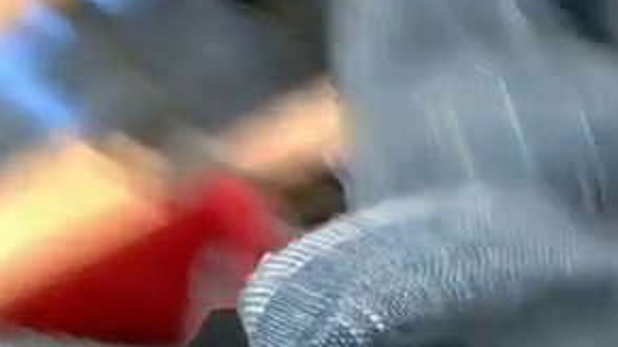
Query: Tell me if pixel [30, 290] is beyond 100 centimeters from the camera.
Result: No
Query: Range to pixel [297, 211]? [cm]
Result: The camera is 79.5 centimeters from pixel [297, 211].
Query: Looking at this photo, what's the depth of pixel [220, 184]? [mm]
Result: Approximately 530 millimeters.
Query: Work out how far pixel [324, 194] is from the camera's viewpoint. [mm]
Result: 792 millimeters, roughly.
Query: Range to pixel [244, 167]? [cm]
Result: I'd say 89.0 centimeters.
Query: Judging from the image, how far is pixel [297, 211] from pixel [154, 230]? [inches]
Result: About 10.7 inches, straight-line.
